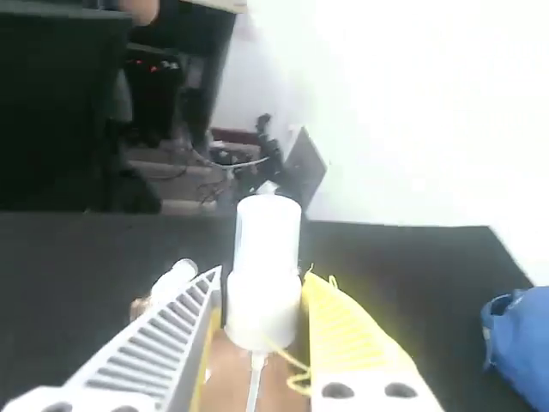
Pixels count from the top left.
Estimate depth: point [383, 120]. Give it in cm. Answer: 108.5 cm.
How far is point [503, 275] from where the picture was taken (cm)? Answer: 67.0 cm.
Which one is farther, camera-wise: point [257, 55] or point [92, 312]? Answer: Point [257, 55].
Tell me the distance from the viewpoint to point [291, 165]. Give it in cm. Answer: 168.2 cm.
camera to point [421, 87] distance pls
Give it in cm. Answer: 94.2 cm.
What's the distance from my viewpoint to point [15, 385] (cm)? Answer: 36.7 cm.
